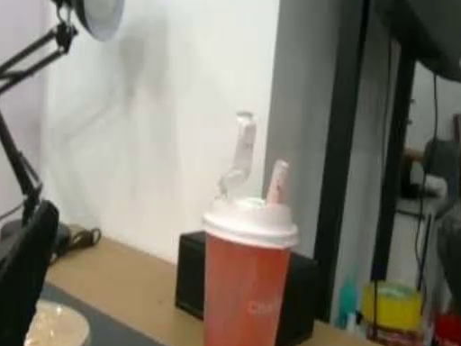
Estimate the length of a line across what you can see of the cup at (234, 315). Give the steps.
Actual size ≈ 6.9 cm
Endpoints: (203, 315), (279, 316)
Size in the image = sqrt((279 - 203)^2 + (316 - 315)^2) = 76 px
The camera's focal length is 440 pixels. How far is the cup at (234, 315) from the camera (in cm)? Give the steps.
Distance = focal length * actual size / size in the image = 440 * 6.9 / 76 = 39.9 cm
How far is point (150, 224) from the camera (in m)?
0.996
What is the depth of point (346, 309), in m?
1.015
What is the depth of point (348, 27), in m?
0.802
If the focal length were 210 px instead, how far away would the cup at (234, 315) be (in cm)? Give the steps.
Distance = focal length * actual size / size in the image = 210 * 6.9 / 76 = 19.1 cm
